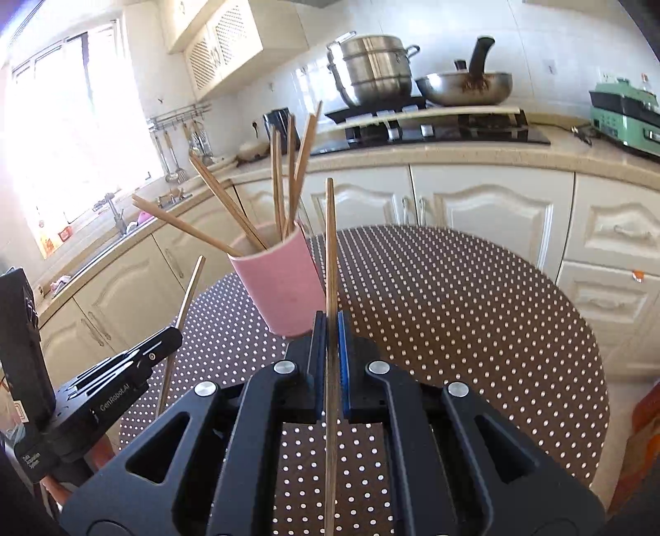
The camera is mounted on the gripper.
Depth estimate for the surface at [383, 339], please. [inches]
Estimated at 9.7 in.
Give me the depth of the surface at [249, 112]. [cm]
I'd estimate 153.0 cm.
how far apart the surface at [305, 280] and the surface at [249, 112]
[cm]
They're about 172.1 cm apart.
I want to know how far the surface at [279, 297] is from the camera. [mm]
It's roughly 253 mm from the lens.
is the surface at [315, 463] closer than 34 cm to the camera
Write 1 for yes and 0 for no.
1
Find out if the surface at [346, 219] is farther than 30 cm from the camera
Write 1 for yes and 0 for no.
1
